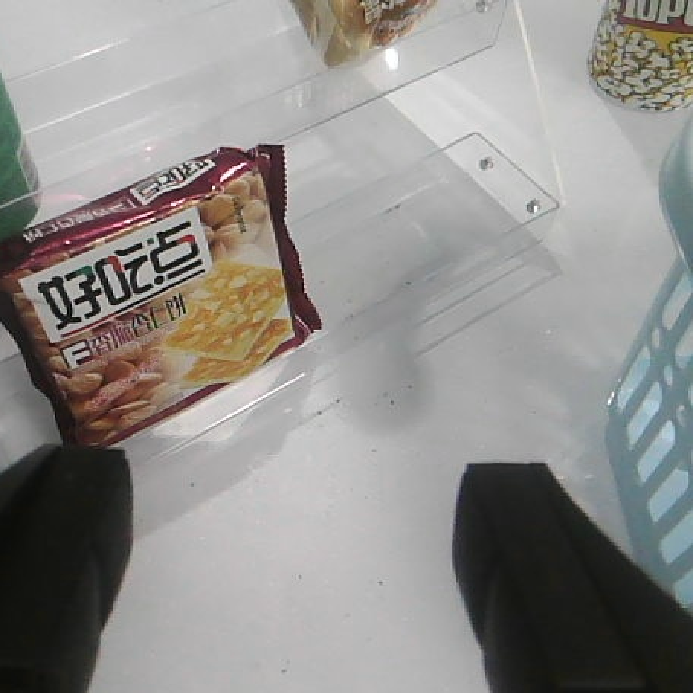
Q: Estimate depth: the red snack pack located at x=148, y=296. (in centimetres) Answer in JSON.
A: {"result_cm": 33.8}
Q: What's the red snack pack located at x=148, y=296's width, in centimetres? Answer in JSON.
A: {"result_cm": 13.6}
